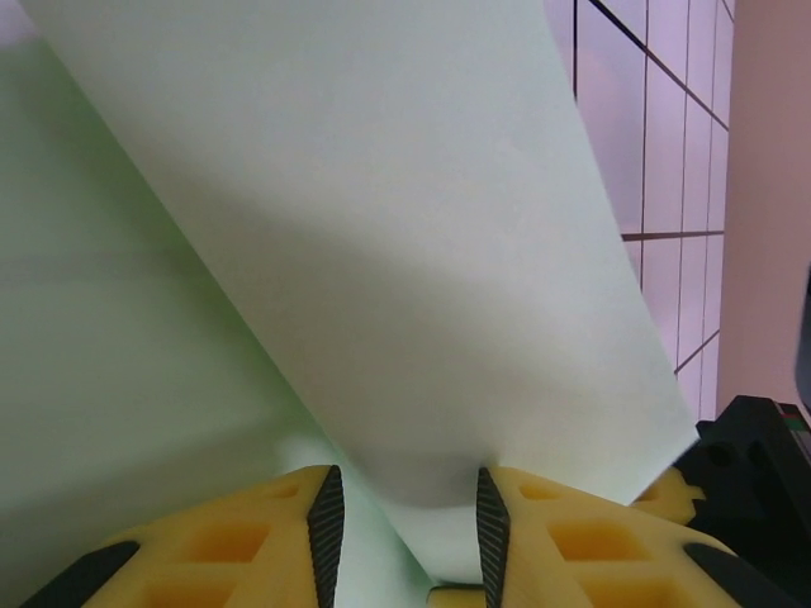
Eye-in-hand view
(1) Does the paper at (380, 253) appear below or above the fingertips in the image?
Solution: above
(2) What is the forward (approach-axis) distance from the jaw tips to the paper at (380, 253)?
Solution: 0.3 inches
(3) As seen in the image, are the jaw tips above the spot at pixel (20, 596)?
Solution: yes
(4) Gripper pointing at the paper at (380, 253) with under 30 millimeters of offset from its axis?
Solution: no
